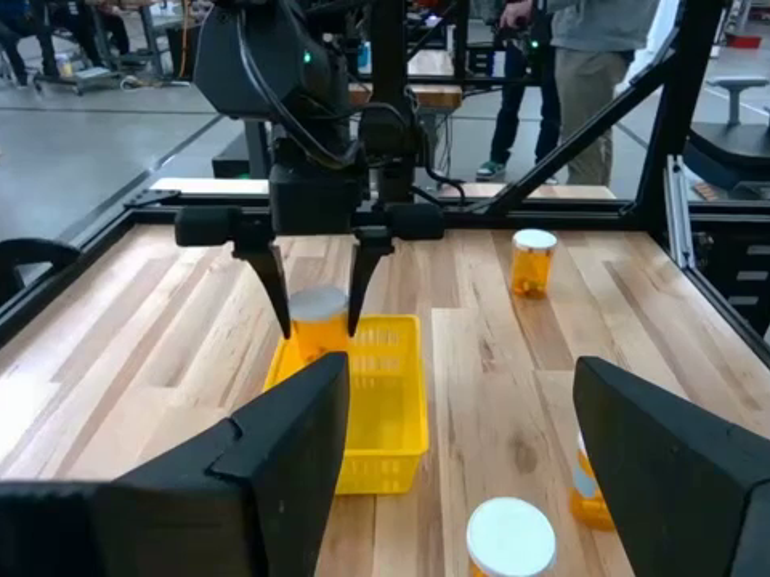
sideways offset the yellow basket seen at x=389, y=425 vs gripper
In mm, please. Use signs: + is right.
-37
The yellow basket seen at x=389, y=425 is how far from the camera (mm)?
413
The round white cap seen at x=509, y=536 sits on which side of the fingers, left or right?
right
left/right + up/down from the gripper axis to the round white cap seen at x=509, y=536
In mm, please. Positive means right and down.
34, 152
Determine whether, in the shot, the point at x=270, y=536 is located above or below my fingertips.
below
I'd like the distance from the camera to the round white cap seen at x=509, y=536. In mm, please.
265
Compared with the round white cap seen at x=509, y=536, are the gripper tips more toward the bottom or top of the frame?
top
